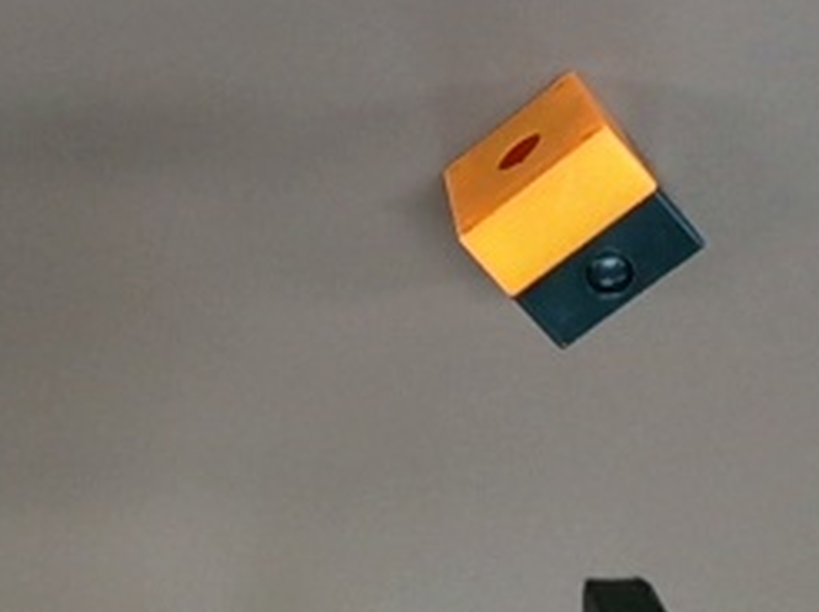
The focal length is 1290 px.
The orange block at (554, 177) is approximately 2.9 inches in width.
